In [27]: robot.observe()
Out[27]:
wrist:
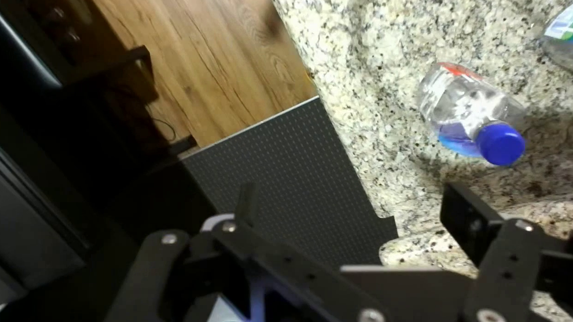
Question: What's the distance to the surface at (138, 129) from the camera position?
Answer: 152.9 cm

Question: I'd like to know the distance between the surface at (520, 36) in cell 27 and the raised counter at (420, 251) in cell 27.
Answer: 27.3 cm

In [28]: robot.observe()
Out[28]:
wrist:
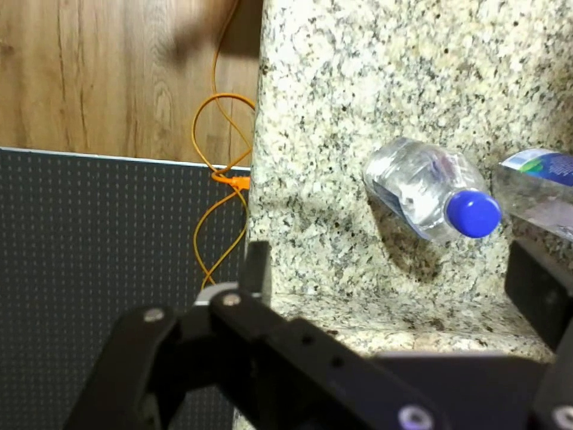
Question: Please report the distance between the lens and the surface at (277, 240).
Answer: 46.4 cm

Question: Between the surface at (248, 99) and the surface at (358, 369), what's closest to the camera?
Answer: the surface at (358, 369)

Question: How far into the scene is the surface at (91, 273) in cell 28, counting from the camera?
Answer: 132.7 cm

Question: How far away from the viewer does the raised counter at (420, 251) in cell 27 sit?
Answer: 40.1 cm

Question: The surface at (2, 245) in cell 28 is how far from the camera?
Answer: 129.5 cm

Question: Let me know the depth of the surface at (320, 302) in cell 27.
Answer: 7.3 cm

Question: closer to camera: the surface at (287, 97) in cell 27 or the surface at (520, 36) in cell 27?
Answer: the surface at (520, 36) in cell 27

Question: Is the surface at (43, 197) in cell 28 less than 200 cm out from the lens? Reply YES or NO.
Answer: YES

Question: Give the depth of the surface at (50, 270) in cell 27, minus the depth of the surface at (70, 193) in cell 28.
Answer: -38.9 cm

